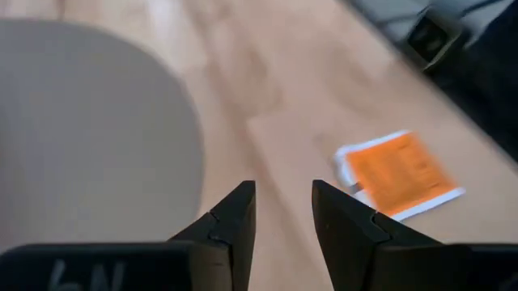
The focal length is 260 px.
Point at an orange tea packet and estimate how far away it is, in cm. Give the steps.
Pixel: (389, 168)
Endpoints: (384, 137), (413, 214)
Span in the image = √((413 − 384)² + (214 − 137)²) = 82 px
Physical span ≈ 6.9 cm
Distance from the camera = focal length × physical span ÷ span in the image = 260 × 6.9 ÷ 82 = 21.9 cm
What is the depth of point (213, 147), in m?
0.210
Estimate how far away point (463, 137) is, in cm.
24.0
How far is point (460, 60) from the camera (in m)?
0.268
